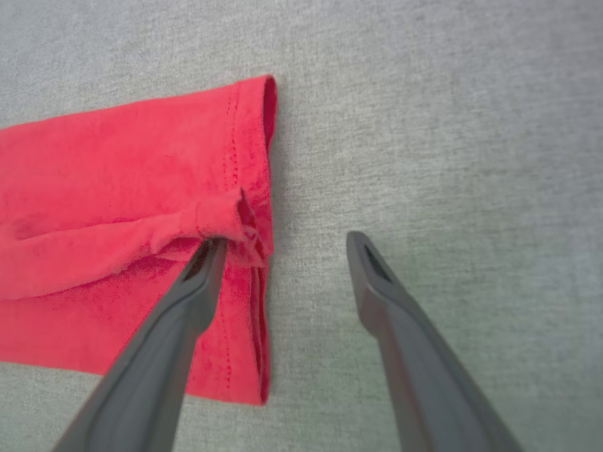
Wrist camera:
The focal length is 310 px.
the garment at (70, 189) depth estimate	14 cm.
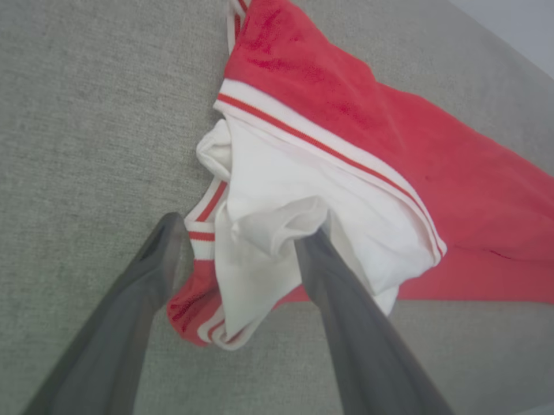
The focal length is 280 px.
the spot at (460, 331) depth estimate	23 cm.
